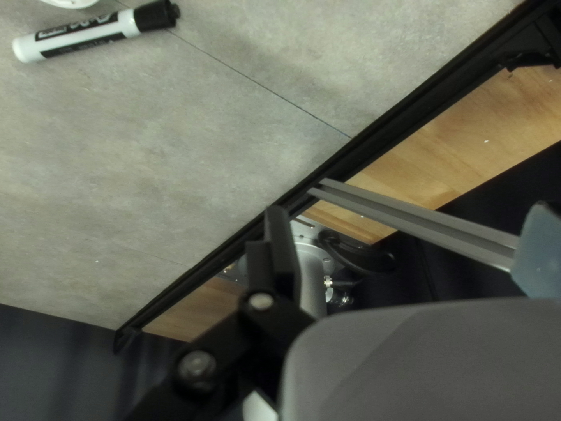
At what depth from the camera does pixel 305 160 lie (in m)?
0.396

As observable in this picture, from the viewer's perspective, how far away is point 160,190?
43.5 centimetres

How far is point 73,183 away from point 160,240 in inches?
5.13

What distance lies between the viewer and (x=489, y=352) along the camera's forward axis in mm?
75

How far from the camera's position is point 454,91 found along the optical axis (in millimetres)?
300

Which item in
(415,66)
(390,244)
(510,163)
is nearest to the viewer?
(415,66)

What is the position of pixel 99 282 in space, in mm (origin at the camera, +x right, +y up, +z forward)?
(-274, -109, 620)

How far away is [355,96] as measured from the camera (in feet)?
1.100

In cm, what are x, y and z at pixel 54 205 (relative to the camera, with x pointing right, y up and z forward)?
(-25.6, 0.6, 45.9)

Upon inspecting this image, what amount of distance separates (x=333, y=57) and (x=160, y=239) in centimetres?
31.8

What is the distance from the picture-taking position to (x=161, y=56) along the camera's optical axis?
1.000 feet

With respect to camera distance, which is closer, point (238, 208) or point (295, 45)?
point (295, 45)

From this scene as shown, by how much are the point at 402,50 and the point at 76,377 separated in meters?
0.752

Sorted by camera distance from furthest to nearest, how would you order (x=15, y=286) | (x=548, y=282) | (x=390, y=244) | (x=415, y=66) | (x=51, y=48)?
(x=15, y=286), (x=390, y=244), (x=415, y=66), (x=51, y=48), (x=548, y=282)

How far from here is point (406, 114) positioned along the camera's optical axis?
12.94 inches

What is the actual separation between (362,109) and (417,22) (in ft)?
0.259

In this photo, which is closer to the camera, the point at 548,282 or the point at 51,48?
the point at 548,282

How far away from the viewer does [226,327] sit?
10.5 cm

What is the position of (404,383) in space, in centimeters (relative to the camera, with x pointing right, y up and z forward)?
(2.0, -2.8, 6.9)

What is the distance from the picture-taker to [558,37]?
255mm

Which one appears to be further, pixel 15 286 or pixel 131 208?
pixel 15 286

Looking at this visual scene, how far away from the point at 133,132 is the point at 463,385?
0.353 m

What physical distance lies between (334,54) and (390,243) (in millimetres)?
302
